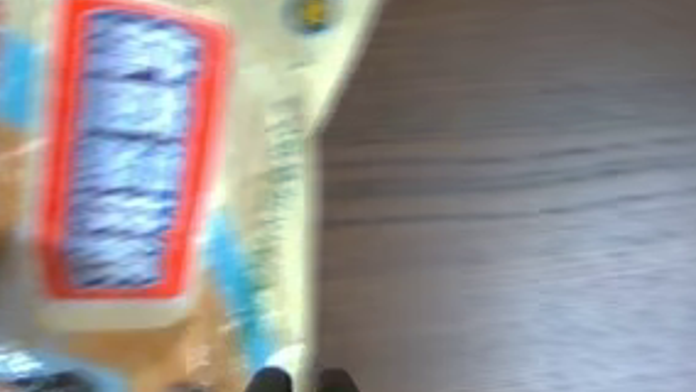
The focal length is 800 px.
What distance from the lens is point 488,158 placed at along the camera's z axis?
25.9cm

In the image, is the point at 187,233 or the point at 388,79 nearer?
the point at 187,233

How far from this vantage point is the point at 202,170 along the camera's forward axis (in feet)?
0.669

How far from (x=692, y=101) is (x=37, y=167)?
0.202 m

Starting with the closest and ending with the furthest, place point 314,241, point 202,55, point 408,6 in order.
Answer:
1. point 202,55
2. point 408,6
3. point 314,241

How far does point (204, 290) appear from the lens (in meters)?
0.214

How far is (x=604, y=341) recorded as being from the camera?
29.4 cm

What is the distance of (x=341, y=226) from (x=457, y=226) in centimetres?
3.8

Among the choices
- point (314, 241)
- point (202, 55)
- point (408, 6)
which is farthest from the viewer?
point (314, 241)

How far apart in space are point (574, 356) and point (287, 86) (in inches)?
6.05

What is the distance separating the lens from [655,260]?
0.931 feet

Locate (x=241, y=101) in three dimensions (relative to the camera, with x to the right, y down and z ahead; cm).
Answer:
(-2.8, -2.5, 20.3)

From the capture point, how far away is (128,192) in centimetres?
20.1

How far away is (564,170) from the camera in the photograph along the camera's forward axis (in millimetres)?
265

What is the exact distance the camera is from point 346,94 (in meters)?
0.244

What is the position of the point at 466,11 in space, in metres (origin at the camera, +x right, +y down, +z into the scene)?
(0.036, -0.056, 0.240)

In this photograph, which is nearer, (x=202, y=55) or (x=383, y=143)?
(x=202, y=55)

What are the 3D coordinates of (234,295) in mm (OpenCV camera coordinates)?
(-31, 26, 216)

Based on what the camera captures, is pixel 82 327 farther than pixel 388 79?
No

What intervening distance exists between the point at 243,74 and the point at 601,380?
7.16 inches

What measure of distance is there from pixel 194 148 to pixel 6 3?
0.188ft

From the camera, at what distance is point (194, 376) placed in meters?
0.214

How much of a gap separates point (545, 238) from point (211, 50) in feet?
0.448
